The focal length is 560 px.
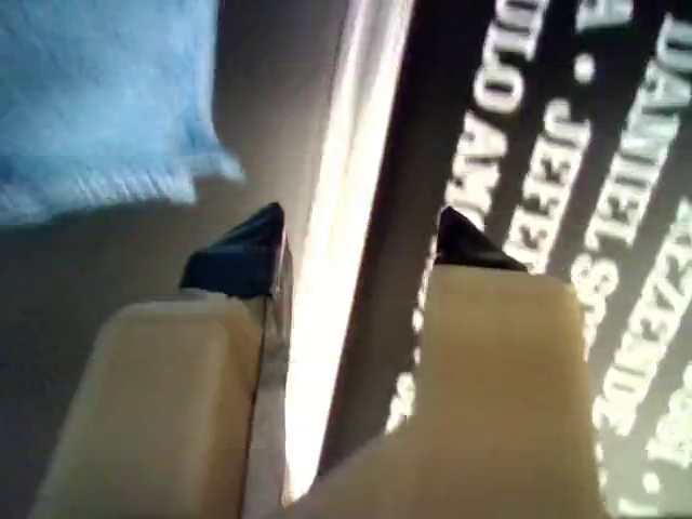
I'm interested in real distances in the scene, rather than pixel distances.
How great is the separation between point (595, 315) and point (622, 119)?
0.395 ft

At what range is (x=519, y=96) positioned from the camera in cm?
32.0

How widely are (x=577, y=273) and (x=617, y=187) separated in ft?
0.19

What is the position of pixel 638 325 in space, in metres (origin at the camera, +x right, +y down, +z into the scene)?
(0.177, 0.027, 0.348)

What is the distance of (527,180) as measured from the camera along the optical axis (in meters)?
0.34

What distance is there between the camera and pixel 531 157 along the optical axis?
0.33 meters

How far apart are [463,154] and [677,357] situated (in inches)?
7.39

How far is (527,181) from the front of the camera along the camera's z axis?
33.5 cm

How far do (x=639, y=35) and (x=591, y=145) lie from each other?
0.202 ft

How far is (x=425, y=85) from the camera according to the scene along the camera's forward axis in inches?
12.97

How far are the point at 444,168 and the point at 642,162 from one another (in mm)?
113

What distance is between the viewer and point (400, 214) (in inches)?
14.17

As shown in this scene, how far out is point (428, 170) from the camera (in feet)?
1.14

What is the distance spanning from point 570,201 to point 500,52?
0.10 meters

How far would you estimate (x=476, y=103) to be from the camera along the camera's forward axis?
0.33m

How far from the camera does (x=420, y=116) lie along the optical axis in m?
0.34

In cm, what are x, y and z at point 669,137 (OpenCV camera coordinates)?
(17.5, -8.2, 30.8)

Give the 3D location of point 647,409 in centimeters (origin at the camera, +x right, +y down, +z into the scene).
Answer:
(19.3, 8.4, 36.5)
